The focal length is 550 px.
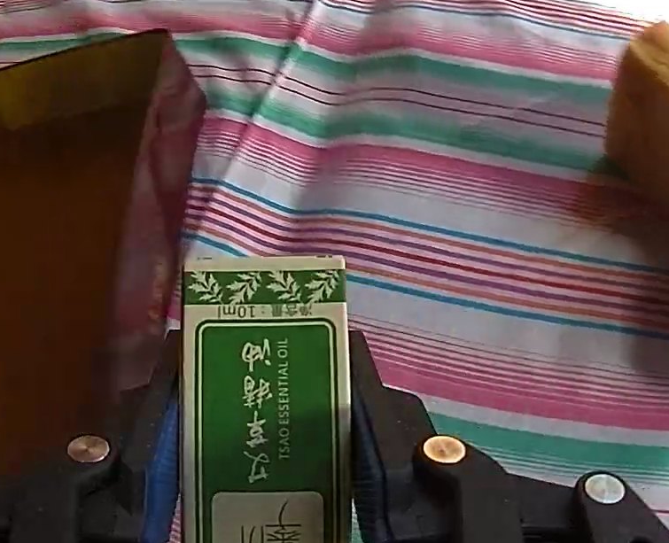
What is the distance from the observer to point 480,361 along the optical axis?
0.207 metres

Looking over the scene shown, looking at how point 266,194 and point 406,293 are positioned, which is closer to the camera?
point 406,293

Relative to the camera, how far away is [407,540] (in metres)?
0.072

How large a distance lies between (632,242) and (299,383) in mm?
189

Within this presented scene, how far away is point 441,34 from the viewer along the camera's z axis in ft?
0.945

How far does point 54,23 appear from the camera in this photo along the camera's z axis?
37.8cm

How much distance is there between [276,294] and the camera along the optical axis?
10.0 cm

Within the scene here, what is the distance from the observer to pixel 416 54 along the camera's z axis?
28.1 cm

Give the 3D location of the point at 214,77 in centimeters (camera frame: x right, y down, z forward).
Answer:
(-6.9, -11.4, 30.0)

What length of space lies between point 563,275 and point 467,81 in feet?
0.387

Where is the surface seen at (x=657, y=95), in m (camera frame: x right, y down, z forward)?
(0.131, -0.064, 0.180)

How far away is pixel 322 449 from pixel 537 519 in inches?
1.57

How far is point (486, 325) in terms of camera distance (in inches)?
8.39

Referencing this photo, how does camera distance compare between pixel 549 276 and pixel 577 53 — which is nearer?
pixel 549 276

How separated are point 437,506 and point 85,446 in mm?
56

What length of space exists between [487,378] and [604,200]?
101 mm

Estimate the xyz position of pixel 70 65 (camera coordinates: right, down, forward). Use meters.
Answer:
(-0.151, -0.117, 0.270)

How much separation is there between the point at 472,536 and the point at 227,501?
0.045 meters

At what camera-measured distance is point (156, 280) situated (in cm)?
21.8

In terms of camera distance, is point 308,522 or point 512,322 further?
point 512,322

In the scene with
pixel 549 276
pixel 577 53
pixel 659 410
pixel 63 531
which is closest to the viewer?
pixel 63 531

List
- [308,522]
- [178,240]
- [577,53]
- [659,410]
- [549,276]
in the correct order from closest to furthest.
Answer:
[308,522] < [659,410] < [549,276] < [178,240] < [577,53]

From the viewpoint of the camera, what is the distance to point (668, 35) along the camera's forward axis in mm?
179
